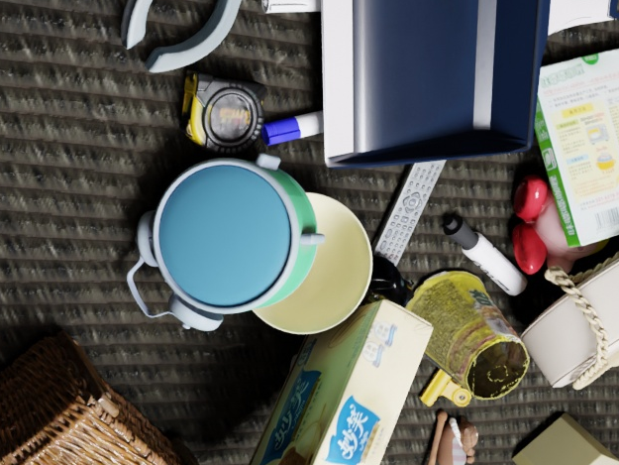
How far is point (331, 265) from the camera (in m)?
0.75
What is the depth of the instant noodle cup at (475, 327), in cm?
88.4
